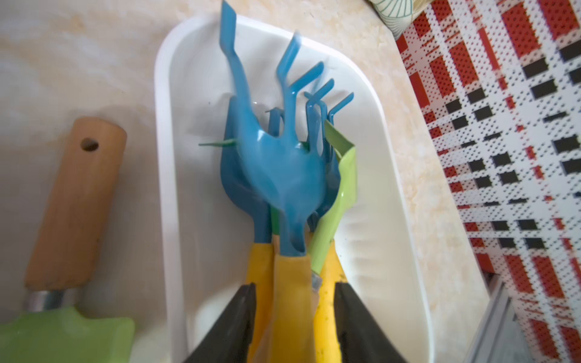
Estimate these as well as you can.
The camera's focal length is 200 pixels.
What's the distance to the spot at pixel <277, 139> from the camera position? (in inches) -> 4.5 in.
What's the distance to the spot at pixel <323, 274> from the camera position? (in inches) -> 5.8 in.
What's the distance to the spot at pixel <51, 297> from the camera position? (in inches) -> 3.7 in.
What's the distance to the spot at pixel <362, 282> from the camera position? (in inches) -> 7.7 in.
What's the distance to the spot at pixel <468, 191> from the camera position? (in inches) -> 15.6 in.
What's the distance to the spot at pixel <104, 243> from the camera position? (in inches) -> 4.6 in.
